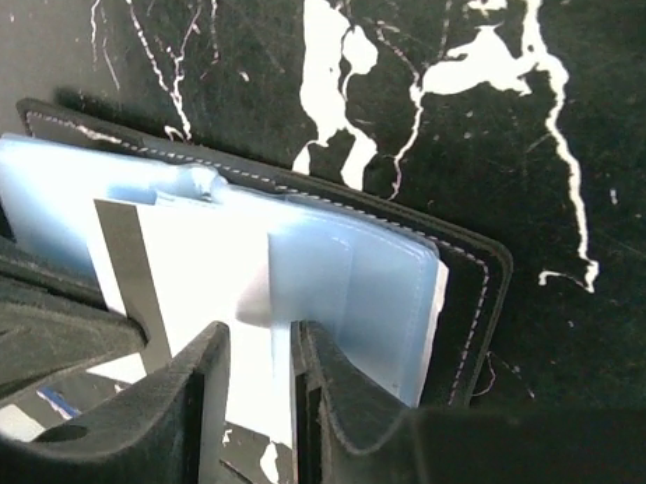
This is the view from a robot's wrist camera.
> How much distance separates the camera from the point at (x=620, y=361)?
112 millimeters
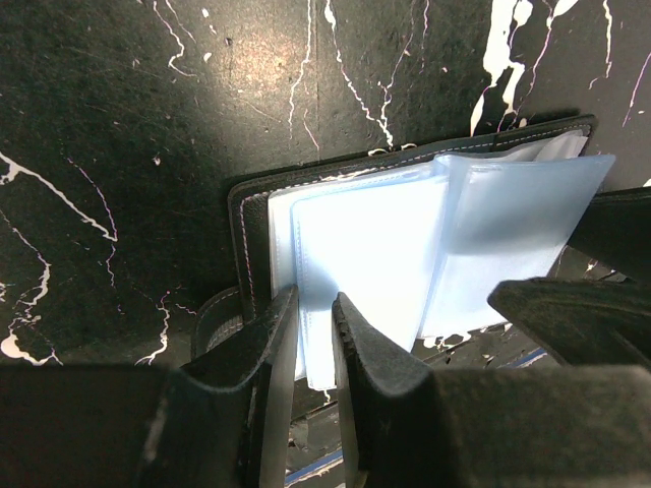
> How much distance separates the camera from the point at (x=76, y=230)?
106 millimeters
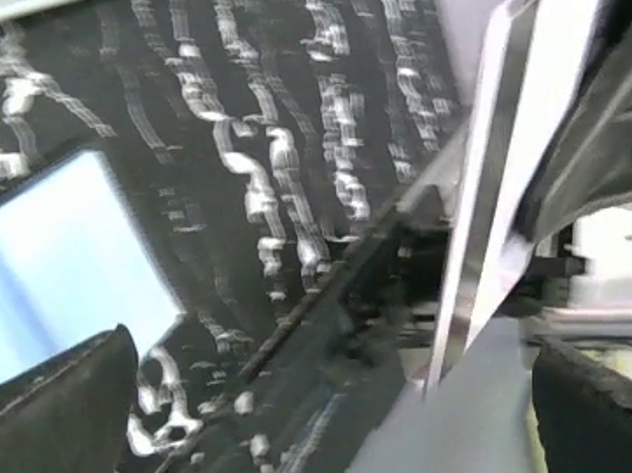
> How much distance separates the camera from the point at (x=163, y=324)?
354 millimeters
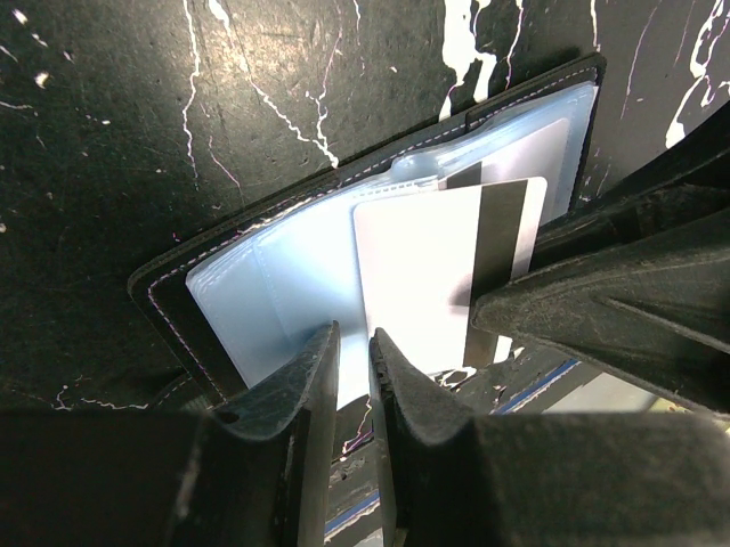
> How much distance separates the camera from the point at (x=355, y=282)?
139 millimeters
